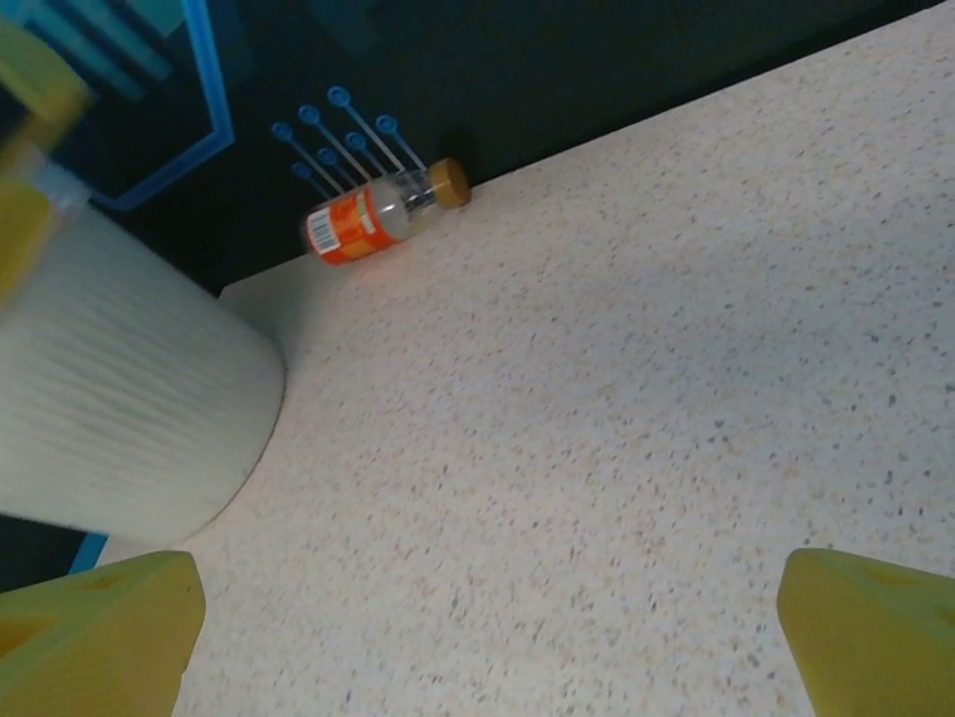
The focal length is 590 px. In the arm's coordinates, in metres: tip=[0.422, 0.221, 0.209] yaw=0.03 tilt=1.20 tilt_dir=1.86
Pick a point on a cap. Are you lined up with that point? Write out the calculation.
Cap: pixel (445, 175)
Spot straight below the gripper: below the picture
Gap right in the picture ≈ -0.129 m
Gap up in the picture ≈ 0.389 m
Picture right, in the arm's axes = (cos(yaw), sin(yaw)) = (cos(0.03), sin(0.03)) = (1.000, 0.030)
Picture up, in the arm's axes = (-sin(yaw), cos(yaw)) = (-0.030, 1.000)
Move = gap right × picture right + gap up × picture up = -0.129 × (1.000, 0.030) + 0.389 × (-0.030, 1.000) = (-0.141, 0.385) m
Goal = tip + move = (0.422, 0.221) + (-0.141, 0.385) = (0.281, 0.606) m
Distance to move = √((-0.141)² + 0.385²) = 0.410 m
Lined up (within 0.02 m)? 0.410 ≥ 0.02, so no
